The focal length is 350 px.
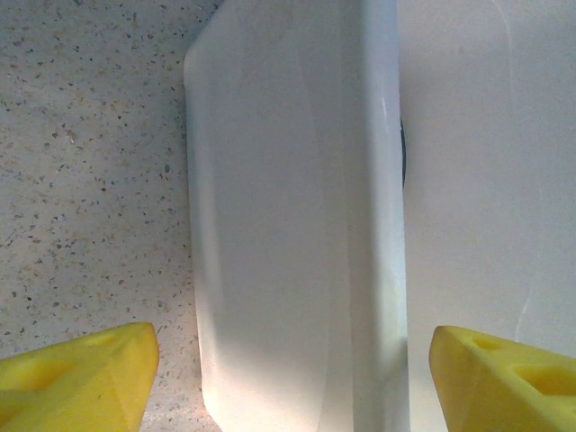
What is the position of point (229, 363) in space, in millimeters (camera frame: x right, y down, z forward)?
(-33, 83, 197)

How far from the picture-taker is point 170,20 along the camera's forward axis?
231 mm

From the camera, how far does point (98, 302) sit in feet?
0.680

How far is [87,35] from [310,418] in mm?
232

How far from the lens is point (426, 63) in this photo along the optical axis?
28.5 cm

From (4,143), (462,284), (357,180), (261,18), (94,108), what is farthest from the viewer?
(462,284)

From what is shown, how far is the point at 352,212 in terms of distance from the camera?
0.093m

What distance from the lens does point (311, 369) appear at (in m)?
0.126

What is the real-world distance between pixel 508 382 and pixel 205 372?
0.690 feet

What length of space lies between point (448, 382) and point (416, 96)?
27.2 cm

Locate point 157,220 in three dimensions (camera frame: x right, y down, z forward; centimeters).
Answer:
(-8.5, 0.4, 22.8)

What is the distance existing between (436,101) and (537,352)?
0.855 feet

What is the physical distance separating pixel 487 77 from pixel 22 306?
336mm

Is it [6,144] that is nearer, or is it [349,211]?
[349,211]

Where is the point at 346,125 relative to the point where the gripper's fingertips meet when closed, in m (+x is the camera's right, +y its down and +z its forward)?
(0.014, -0.058, 0.001)

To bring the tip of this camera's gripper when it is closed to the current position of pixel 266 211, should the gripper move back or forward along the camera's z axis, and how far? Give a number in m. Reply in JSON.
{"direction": "forward", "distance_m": 0.055}

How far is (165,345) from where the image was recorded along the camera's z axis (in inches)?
9.11

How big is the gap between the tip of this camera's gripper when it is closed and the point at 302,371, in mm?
47

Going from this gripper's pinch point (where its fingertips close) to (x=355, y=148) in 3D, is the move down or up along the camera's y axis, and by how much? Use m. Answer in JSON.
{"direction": "up", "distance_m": 0.051}

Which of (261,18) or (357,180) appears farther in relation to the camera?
(261,18)

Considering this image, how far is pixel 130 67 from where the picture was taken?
21.7 centimetres

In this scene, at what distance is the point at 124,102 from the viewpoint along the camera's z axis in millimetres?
215

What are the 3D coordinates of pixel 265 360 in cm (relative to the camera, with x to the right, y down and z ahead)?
(-1.1, 6.7, 16.2)

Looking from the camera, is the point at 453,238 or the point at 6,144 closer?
the point at 6,144

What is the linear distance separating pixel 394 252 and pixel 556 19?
0.785 feet

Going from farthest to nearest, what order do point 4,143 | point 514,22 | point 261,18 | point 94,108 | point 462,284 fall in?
1. point 462,284
2. point 514,22
3. point 94,108
4. point 4,143
5. point 261,18

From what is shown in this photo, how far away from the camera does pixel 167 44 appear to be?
0.231 metres
